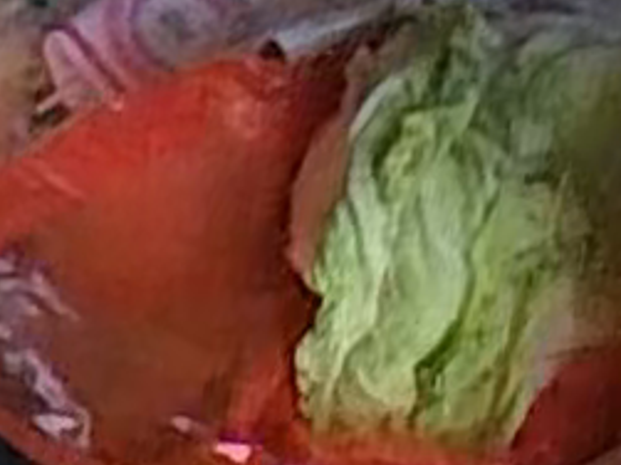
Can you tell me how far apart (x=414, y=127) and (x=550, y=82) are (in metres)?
0.044

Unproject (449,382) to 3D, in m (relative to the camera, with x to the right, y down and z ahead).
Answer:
(0.037, 0.040, 0.496)

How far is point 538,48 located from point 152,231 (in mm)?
118

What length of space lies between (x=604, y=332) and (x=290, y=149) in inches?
4.26

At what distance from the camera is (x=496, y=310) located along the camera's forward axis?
491 mm

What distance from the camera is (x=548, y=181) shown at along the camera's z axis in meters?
0.493

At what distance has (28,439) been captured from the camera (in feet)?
1.444

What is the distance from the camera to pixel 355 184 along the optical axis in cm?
49.7

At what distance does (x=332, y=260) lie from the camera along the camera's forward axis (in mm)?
499

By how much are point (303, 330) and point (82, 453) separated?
9.1cm

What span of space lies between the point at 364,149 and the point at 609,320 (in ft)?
0.265

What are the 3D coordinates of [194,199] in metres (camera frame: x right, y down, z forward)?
(-0.032, -0.009, 0.511)

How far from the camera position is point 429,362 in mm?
497

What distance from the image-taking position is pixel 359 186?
0.495 metres

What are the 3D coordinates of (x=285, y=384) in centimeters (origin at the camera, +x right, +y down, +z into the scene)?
(-0.7, 4.2, 51.3)

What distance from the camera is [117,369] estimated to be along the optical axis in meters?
0.470

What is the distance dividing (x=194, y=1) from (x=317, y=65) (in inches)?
3.92

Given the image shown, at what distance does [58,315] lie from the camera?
0.446m
